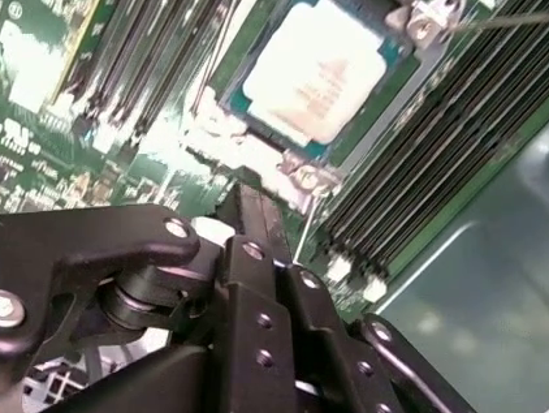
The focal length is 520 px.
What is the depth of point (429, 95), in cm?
20.3
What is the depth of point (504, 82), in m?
0.197
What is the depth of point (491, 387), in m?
0.171
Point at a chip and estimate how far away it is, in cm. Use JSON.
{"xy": [320, 69], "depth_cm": 19.4}
